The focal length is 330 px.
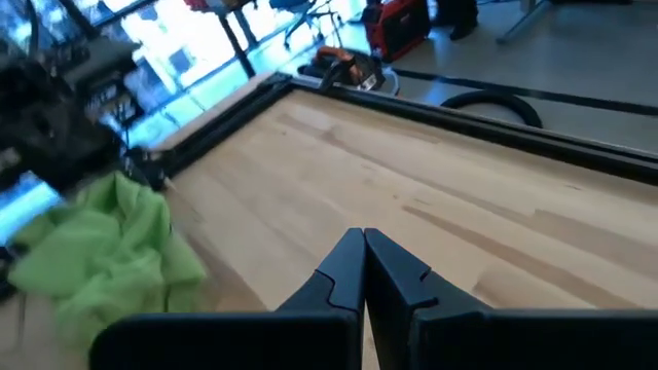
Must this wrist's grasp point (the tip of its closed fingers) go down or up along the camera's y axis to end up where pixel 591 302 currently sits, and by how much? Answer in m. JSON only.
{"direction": "down", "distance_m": 0.072}

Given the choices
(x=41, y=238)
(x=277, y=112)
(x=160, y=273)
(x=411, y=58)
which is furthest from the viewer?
(x=411, y=58)

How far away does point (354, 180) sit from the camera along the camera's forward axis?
1.462ft

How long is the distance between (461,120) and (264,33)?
3.466m

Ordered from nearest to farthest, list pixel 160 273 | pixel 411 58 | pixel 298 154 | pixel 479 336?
pixel 479 336 < pixel 160 273 < pixel 298 154 < pixel 411 58

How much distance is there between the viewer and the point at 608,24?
6.700 feet

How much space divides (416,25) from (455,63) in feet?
1.761

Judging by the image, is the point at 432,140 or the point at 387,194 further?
the point at 432,140

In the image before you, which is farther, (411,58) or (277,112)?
(411,58)

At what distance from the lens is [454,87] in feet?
6.870

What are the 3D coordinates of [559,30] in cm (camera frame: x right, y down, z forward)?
(147.5, -102.6, 217.2)

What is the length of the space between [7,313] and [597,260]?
0.730m

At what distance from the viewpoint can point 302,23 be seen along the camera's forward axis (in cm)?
351.0

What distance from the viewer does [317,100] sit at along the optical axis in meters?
0.640

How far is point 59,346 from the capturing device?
40.2 centimetres

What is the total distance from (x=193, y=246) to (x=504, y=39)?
2.559 meters

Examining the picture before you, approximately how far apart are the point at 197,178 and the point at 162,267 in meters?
0.264

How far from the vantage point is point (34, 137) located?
1.097 feet

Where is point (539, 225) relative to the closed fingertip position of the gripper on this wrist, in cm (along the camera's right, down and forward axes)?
(18.3, 1.9, 20.5)

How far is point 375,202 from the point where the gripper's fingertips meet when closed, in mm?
298

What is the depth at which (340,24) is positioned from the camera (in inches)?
133.70

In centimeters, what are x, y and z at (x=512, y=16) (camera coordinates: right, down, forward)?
(134.8, -129.0, 251.8)

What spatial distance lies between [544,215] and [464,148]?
130 millimetres

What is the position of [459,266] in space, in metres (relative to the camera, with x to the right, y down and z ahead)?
(0.116, 0.075, 0.313)

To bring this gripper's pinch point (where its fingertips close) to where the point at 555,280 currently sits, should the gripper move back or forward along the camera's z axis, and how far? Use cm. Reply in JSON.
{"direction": "forward", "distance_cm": 16.7}

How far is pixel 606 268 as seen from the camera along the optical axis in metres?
0.269
